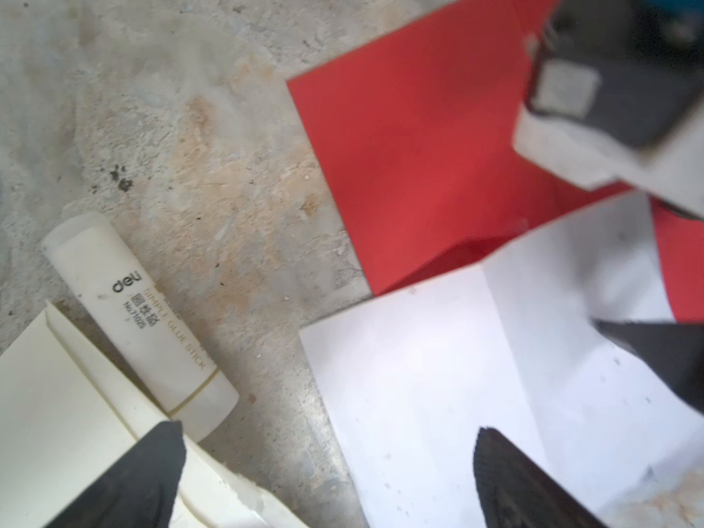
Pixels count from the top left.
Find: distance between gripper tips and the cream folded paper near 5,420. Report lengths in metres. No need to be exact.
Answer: 0.16
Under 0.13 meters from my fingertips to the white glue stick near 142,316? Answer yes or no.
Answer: Yes
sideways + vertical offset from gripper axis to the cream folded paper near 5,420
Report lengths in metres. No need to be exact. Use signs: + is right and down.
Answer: (-0.15, 0.05)
